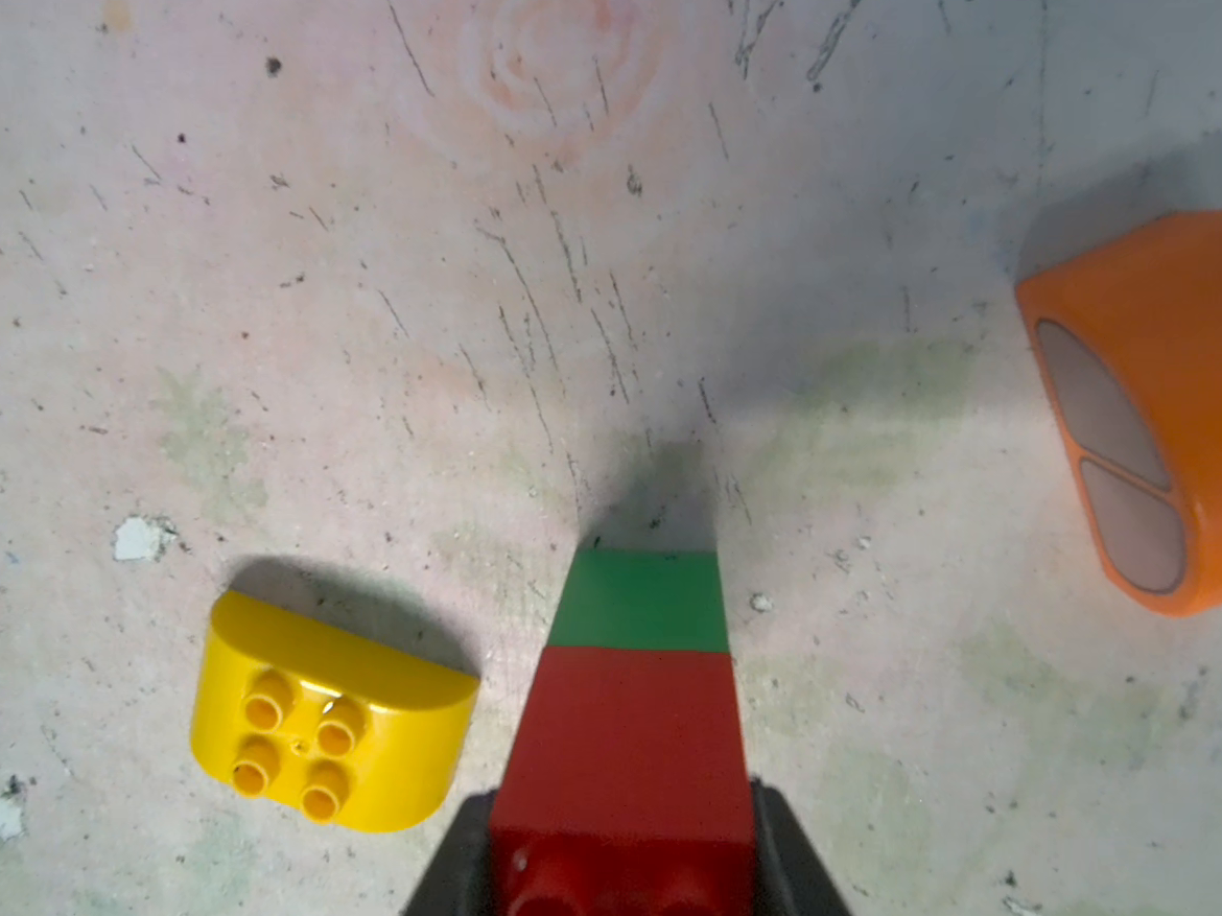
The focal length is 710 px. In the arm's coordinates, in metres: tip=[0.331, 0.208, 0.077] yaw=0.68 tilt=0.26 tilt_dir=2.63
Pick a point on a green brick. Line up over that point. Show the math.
Green brick: at (641, 615)
Where the gripper would land: (610, 820)
Offset right in the picture ≈ 0.002 m
Offset up in the picture ≈ 0.010 m
Picture right, in the arm's axes = (cos(yaw), sin(yaw)) = (cos(0.68), sin(0.68)) = (0.778, 0.629)
Picture up, in the arm's axes = (-sin(yaw), cos(yaw)) = (-0.629, 0.778)
Move = offset right × picture right + offset up × picture up = 0.002 × (0.778, 0.629) + 0.010 × (-0.629, 0.778) = (-0.005, 0.009) m
Target = tip + move = (0.331, 0.208) + (-0.005, 0.009) = (0.326, 0.217) m
Distance to move = √((-0.005)² + 0.009²) = 0.010 m
Already lined up (within 0.02 m)? 0.010 < 0.02, so yes
